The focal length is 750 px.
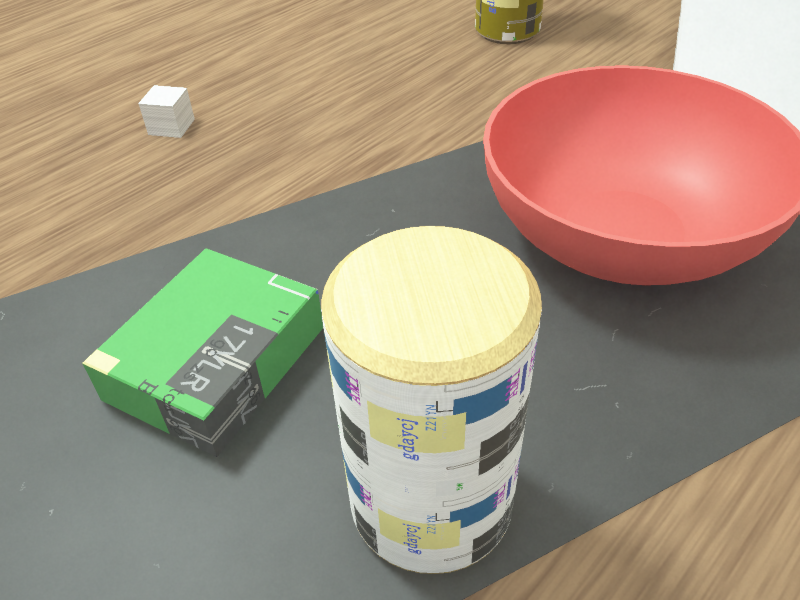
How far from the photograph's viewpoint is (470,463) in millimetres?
232

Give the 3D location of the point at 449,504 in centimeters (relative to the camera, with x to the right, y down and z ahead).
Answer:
(1.6, 6.8, 24.7)

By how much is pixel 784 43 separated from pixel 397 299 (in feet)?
1.575

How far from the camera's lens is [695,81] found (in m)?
0.432

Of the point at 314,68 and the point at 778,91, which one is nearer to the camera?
the point at 778,91

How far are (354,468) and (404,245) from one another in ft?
0.260

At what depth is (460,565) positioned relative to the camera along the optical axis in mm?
280

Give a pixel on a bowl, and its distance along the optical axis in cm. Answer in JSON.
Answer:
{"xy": [643, 172], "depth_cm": 45.2}

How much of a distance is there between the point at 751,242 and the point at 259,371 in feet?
0.747

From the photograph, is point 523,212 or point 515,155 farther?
point 515,155

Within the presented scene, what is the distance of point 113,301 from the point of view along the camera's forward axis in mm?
398

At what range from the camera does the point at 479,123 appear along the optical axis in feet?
1.684

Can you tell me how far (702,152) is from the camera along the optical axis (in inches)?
17.26

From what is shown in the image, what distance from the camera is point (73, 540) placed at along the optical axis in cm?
30.1

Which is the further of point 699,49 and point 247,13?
point 247,13

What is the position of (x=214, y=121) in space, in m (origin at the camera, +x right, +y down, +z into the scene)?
(-0.130, -0.126, 0.526)

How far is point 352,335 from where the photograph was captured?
0.688 feet

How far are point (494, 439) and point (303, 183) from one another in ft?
0.923

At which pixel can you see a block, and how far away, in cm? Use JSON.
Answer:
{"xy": [167, 111], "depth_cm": 49.9}
